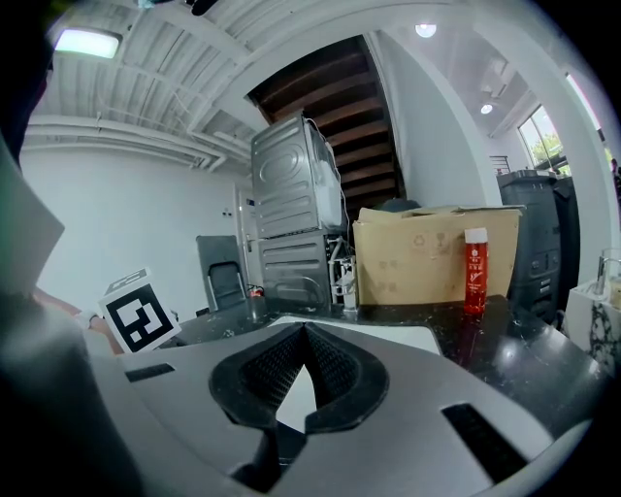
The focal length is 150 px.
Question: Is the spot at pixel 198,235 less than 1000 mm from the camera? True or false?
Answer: False.

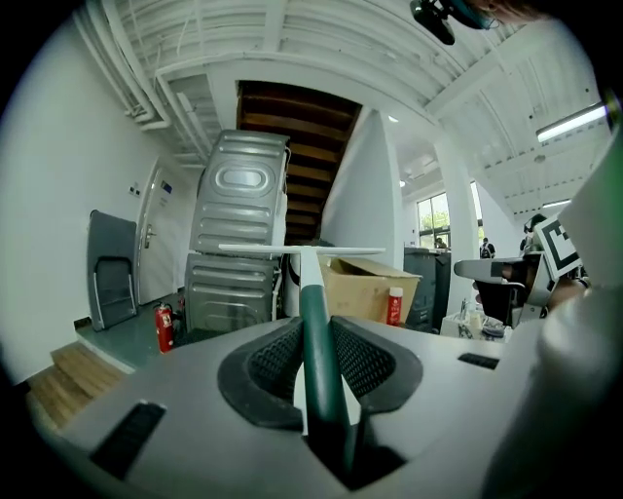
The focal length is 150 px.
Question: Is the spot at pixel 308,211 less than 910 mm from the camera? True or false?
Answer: False.

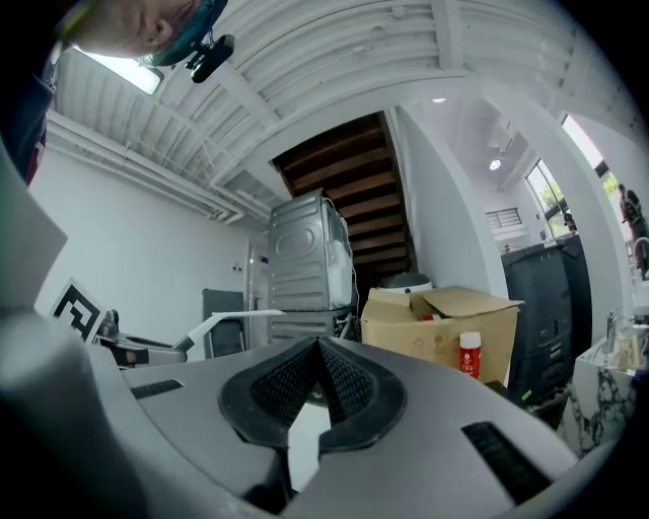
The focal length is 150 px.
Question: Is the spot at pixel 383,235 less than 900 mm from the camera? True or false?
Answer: False.

